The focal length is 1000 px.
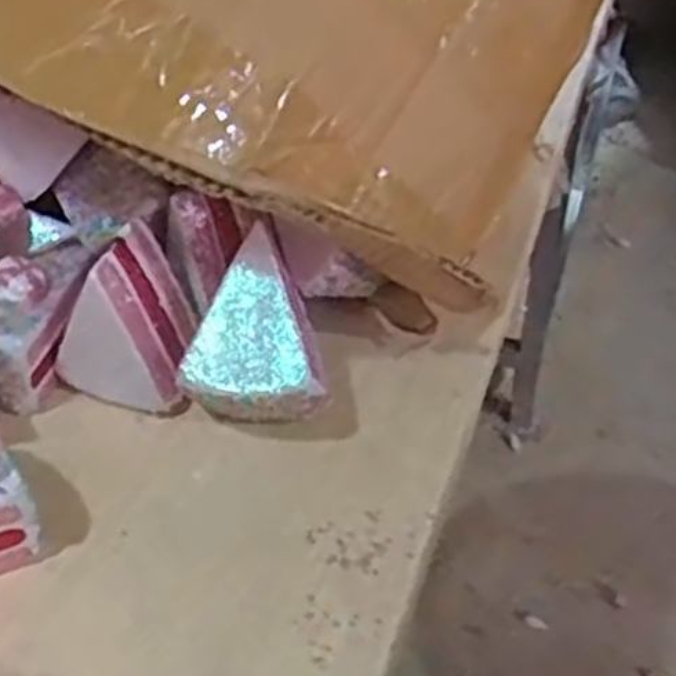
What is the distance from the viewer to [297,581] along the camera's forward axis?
17.59 inches

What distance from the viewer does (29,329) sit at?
0.493 metres

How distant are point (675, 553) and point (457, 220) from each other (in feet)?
4.298

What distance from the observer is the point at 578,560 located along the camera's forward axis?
158.5cm

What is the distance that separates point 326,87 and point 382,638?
239 millimetres

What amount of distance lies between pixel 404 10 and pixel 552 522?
51.67 inches

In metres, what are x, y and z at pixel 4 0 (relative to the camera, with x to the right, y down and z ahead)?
(-0.138, -0.140, 0.397)

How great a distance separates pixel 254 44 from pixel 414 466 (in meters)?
0.221

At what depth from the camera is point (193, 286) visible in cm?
52.3

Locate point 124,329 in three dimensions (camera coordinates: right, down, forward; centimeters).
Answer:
(-10.2, -0.4, 47.4)

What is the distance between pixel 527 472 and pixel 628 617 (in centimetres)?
31.4

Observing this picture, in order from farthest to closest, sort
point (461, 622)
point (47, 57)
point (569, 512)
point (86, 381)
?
1. point (569, 512)
2. point (461, 622)
3. point (86, 381)
4. point (47, 57)

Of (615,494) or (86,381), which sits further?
(615,494)

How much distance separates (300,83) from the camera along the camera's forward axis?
0.439 meters

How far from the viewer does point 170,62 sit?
1.352 ft

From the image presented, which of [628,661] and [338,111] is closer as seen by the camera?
[338,111]

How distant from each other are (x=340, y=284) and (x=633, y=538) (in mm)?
1294

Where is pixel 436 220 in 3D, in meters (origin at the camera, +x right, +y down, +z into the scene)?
(0.048, -0.058, 0.497)

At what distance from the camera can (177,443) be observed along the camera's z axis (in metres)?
0.503

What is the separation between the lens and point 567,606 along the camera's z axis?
1495mm

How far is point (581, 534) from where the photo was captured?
1.655 meters

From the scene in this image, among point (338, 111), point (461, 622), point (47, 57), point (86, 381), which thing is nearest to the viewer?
point (47, 57)
